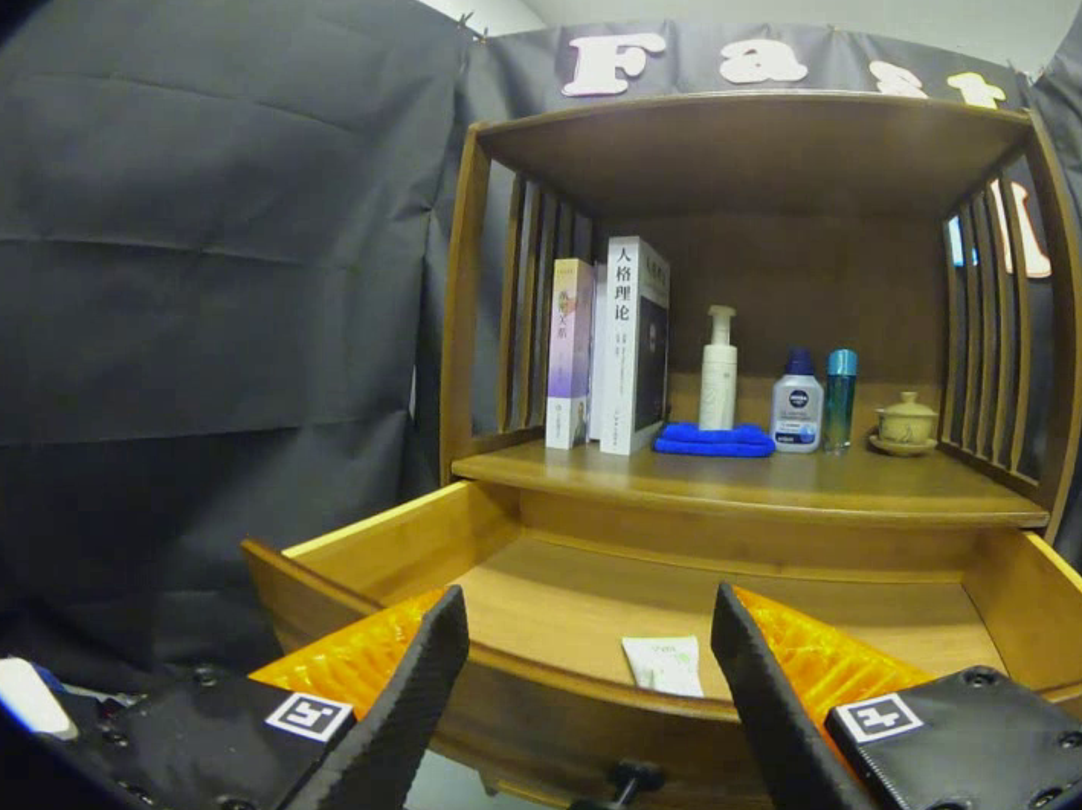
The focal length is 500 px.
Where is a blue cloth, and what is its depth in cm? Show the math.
Position in the image: (682, 440)
Opposite edges: (657, 439), (771, 441)
Size in the image = sqrt((771 - 657)**2 + (441 - 439)**2) = 114 px
True size ~ 12.8 cm
Depth = focal length * true size / size in the image = 500 * 12.8 / 114 = 56.1 cm
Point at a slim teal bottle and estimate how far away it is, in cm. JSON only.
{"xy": [838, 420], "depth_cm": 55.9}
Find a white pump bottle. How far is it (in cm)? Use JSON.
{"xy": [722, 356], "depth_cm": 59.3}
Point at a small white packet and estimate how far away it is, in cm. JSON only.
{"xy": [661, 656], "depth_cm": 30.4}
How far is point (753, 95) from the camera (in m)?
0.356
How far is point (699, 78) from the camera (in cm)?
108.5
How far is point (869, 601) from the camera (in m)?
0.365
